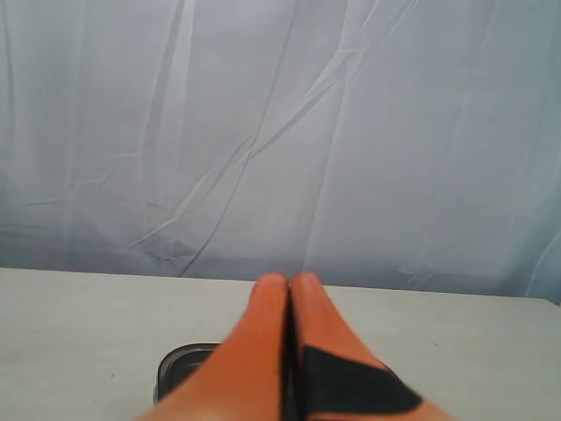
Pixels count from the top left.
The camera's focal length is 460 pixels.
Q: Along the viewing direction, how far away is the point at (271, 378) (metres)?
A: 0.073
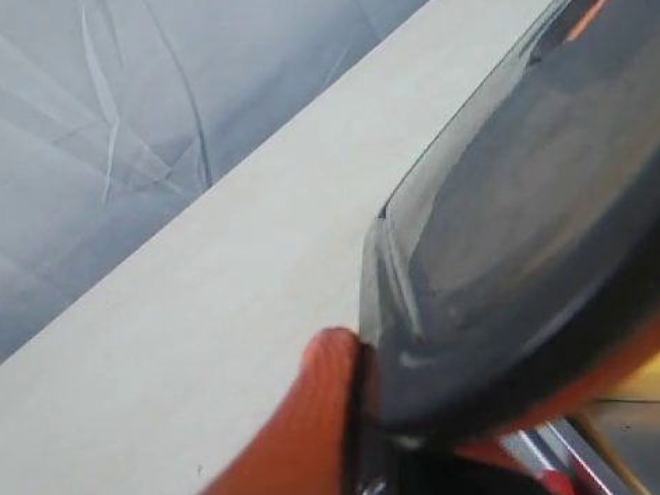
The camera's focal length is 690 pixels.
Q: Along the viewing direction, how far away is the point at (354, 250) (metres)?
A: 0.499
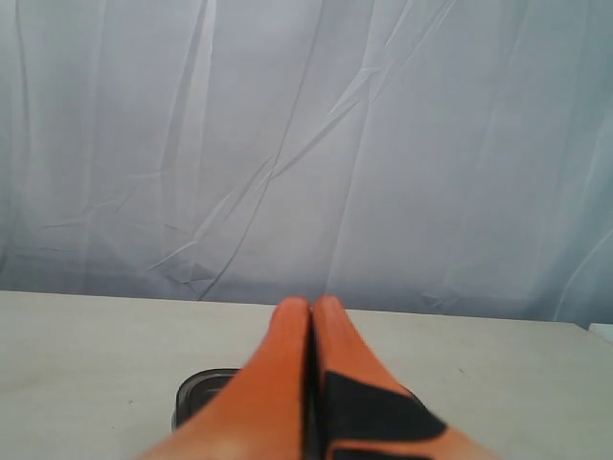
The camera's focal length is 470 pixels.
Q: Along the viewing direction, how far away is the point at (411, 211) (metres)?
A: 0.878
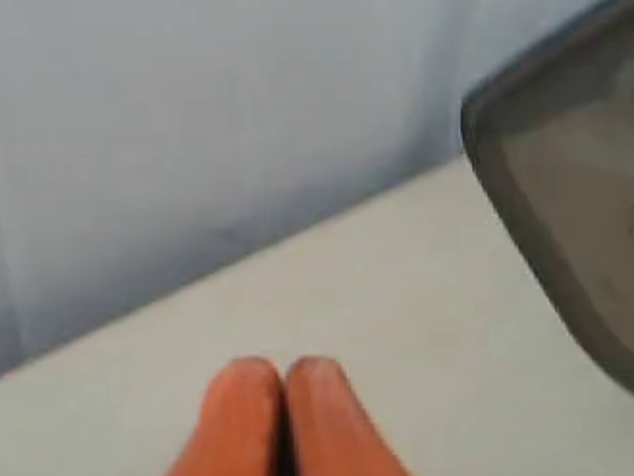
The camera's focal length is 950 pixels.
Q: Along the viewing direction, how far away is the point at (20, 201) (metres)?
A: 0.746
